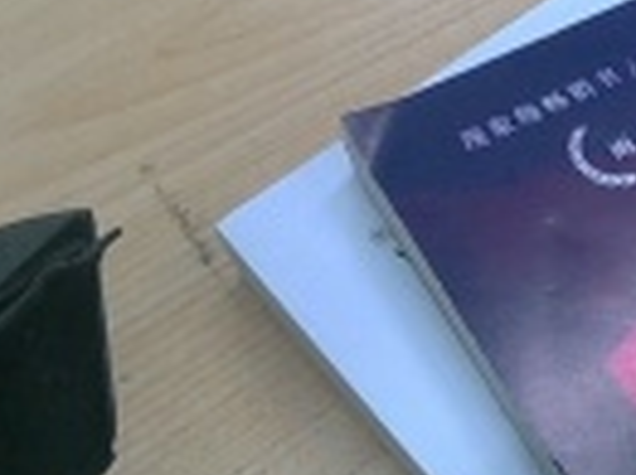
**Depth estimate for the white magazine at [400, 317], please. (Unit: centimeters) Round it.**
17 centimeters

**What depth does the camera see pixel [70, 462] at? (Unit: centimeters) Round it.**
9 centimeters

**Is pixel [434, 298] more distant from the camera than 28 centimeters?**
nope

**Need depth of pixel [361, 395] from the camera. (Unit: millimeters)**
164 millimeters

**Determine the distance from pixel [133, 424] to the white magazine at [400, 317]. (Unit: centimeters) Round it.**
5 centimeters

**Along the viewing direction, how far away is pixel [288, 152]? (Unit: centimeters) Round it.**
21 centimeters

